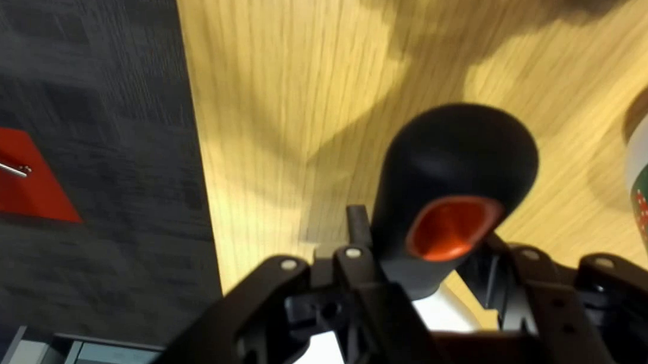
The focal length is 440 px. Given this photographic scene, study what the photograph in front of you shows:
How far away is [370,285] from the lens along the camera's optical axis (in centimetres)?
10.4

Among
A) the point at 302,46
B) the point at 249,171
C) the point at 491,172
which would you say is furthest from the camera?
the point at 249,171

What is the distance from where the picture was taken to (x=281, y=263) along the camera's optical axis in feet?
0.39

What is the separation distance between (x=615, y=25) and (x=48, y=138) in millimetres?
1684

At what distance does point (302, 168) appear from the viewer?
0.989ft

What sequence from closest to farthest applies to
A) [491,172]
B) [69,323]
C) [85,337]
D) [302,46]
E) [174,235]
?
[491,172], [302,46], [174,235], [69,323], [85,337]

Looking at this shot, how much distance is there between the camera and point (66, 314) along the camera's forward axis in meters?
2.96

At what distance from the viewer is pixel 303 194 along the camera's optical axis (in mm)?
327

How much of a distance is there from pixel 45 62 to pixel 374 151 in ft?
4.24

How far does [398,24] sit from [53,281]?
112.74 inches

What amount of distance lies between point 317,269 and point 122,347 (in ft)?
13.01

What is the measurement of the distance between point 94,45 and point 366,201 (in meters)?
1.13

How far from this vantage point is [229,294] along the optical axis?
0.11m

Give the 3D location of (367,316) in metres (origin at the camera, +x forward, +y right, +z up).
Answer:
(0.092, 0.009, -0.029)

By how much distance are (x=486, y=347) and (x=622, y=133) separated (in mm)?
219

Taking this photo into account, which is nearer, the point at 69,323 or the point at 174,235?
the point at 174,235

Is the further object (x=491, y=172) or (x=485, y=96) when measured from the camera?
(x=485, y=96)

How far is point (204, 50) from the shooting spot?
0.23 m

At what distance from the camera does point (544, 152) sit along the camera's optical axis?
0.886 ft

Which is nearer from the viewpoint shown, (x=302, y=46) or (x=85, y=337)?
(x=302, y=46)

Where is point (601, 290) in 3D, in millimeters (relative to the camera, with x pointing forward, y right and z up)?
(113, 73, -29)

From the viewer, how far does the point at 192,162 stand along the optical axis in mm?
1528

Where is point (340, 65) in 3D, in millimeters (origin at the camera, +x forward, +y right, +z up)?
(228, 9, 61)
